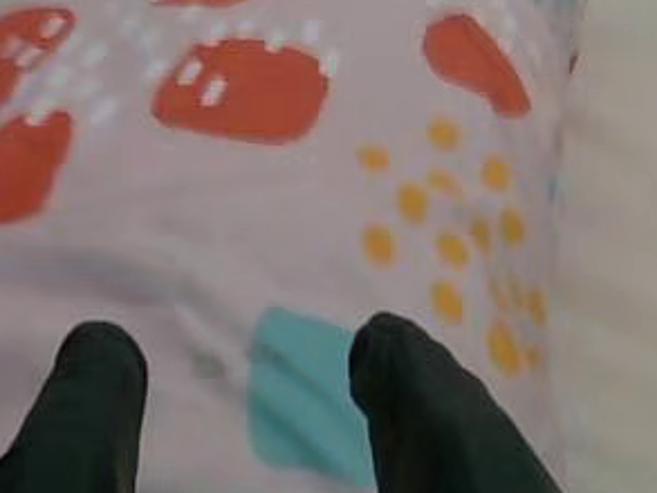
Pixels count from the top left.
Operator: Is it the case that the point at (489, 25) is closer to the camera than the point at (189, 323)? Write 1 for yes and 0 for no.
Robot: 0
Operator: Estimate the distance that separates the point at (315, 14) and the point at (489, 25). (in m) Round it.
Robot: 0.08 meters
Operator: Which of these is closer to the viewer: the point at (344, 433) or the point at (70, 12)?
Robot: the point at (344, 433)
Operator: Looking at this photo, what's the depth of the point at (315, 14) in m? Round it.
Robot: 0.37 meters
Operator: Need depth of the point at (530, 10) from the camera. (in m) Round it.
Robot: 0.45 meters
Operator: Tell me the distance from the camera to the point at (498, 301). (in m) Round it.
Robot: 0.30 meters
